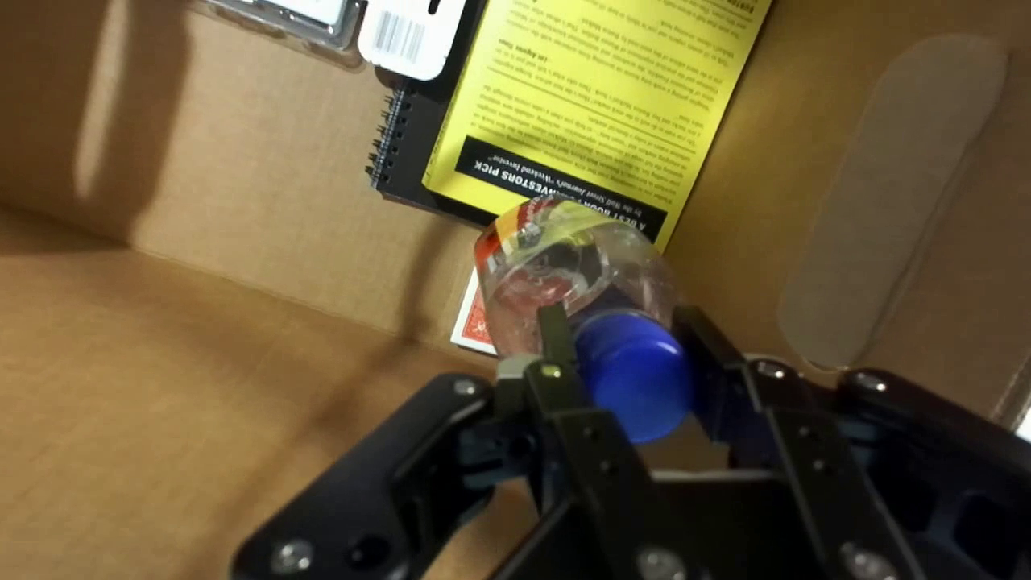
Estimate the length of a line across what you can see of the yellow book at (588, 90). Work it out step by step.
True span ≈ 13.8 cm
Endpoints: (472, 48), (712, 136)
Span in pixels = sqrt((712 - 472)^2 + (136 - 48)^2) = 256 px
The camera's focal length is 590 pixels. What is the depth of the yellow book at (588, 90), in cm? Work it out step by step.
Distance = focal length * true span / span in pixels = 590 * 13.8 / 256 = 31.8 cm
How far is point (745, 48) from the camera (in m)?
0.32
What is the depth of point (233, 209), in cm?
34.3
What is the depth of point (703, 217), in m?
0.31
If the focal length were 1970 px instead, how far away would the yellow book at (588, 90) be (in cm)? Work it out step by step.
Distance = focal length * true span / span in pixels = 1970 * 13.8 / 256 = 106.2 cm
